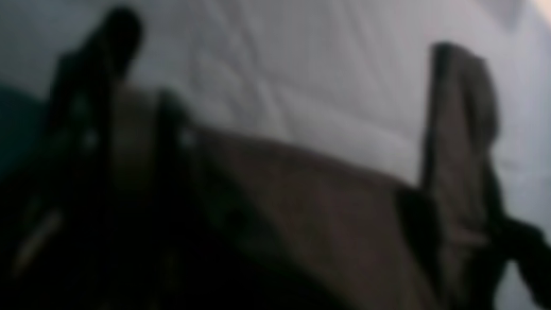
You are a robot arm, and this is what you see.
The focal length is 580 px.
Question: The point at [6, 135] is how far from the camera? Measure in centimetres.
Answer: Somewhere near 15.6 centimetres.

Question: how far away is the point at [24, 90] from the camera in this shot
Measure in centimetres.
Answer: I'd estimate 16.3 centimetres.

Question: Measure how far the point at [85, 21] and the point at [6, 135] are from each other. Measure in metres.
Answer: Looks like 0.051 metres.

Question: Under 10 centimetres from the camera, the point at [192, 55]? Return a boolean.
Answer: False

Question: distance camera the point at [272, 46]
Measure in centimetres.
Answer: Roughly 28.6 centimetres from the viewpoint.

